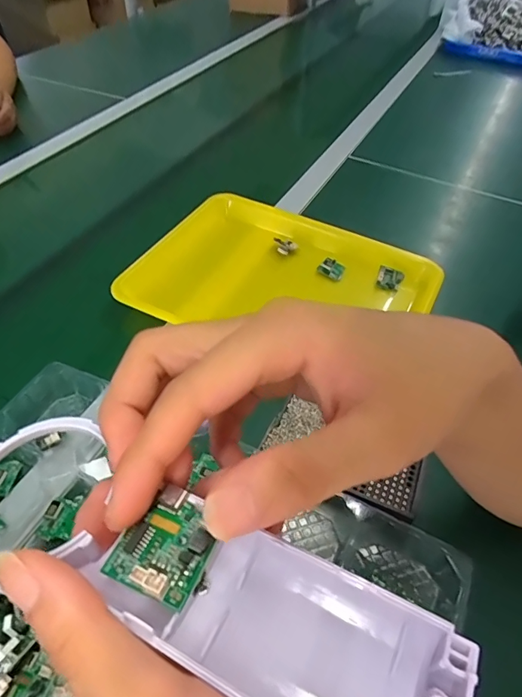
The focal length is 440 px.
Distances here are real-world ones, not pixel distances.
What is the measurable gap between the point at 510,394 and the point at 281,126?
1.340 m

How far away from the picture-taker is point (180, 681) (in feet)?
0.377

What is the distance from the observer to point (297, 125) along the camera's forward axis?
136.7 cm

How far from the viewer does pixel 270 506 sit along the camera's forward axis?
0.131 meters

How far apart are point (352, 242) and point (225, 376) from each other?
1.568 feet

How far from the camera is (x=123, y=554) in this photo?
0.139 m

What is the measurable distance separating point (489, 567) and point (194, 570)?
329 millimetres

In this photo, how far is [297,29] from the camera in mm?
1309

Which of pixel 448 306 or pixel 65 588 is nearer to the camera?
pixel 65 588

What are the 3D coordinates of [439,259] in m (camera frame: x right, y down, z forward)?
(0.246, -0.122, 0.610)

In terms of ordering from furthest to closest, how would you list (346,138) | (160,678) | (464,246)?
(346,138) → (464,246) → (160,678)

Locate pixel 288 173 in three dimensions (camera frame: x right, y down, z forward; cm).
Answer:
(9.0, -57.1, 144.0)

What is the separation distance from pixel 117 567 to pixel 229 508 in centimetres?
4.1

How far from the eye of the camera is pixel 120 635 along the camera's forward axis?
0.391 ft

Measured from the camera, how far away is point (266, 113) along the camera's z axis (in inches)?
52.09

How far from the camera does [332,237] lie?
0.589 metres

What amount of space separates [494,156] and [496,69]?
0.419 m

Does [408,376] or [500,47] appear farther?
[500,47]

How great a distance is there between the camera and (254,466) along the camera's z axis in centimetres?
13.4

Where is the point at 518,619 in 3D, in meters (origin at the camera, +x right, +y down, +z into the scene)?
(0.204, 0.215, 0.350)

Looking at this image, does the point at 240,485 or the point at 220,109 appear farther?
the point at 220,109

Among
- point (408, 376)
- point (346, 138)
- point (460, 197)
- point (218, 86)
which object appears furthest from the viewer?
point (346, 138)

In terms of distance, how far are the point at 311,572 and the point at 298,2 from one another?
1.463 meters
